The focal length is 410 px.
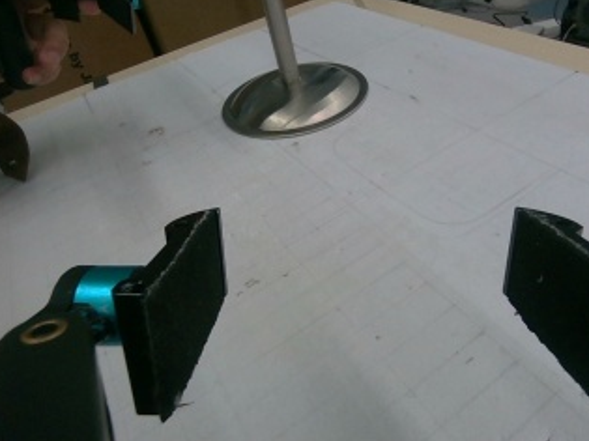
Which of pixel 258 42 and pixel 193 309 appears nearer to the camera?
pixel 193 309

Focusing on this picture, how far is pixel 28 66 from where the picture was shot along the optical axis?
13.39 inches

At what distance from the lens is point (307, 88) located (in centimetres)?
40.0

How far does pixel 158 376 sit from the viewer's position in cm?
7.2

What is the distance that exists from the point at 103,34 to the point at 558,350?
6.470 feet

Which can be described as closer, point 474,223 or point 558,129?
point 474,223

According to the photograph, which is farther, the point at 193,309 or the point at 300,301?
the point at 300,301

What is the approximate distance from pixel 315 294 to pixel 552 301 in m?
0.159

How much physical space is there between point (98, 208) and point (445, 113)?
299 mm

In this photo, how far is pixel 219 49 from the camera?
55.3 cm

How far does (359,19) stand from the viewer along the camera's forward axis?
0.540 metres

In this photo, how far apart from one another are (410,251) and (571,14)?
63.87 inches

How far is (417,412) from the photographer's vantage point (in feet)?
0.578

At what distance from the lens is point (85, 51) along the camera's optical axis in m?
1.689

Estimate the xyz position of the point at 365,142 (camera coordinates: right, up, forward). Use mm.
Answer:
(59, 64, 330)

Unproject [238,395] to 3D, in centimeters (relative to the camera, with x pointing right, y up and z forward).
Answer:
(-2.7, -8.5, 20.0)

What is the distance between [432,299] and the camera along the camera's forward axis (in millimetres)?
214
